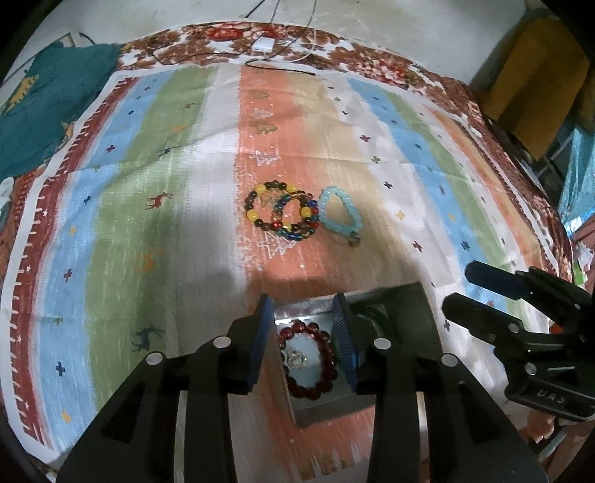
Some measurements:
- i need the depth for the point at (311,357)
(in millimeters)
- ~197 mm
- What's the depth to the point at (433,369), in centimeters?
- ~6 cm
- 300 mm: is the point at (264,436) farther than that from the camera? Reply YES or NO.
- NO
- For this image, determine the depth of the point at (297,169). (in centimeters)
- ~31 cm
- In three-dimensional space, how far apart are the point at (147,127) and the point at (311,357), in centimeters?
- ~43 cm
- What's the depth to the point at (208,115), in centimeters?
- ~33 cm
